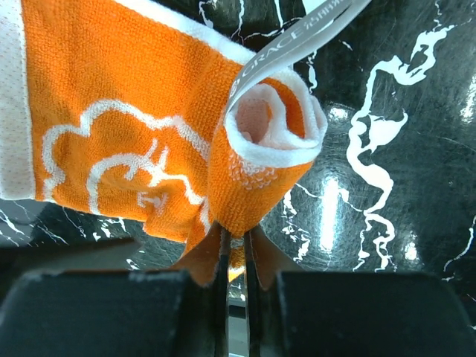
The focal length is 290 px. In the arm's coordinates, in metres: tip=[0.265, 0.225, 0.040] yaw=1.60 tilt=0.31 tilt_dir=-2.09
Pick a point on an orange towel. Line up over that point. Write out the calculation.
Orange towel: at (126, 111)
Where the gripper would land: (252, 179)
Error right in the picture ≈ -0.059 m
Error up in the picture ≈ 0.046 m
Picture right, in the arm's axes = (cos(yaw), sin(yaw)) = (cos(1.60), sin(1.60)) = (-0.029, 1.000)
Picture up, in the arm's axes = (-sin(yaw), cos(yaw)) = (-1.000, -0.029)
Move = error right · picture right + error up · picture up = -0.059 · (-0.029, 1.000) + 0.046 · (-1.000, -0.029) = (-0.044, -0.060) m
New position = tip + move = (0.265, 0.225) + (-0.044, -0.060) = (0.221, 0.165) m
Length of the move = √((-0.044)² + (-0.060)²) = 0.074 m
Lined up before the move (within 0.02 m)? 0.074 ≥ 0.02, so no
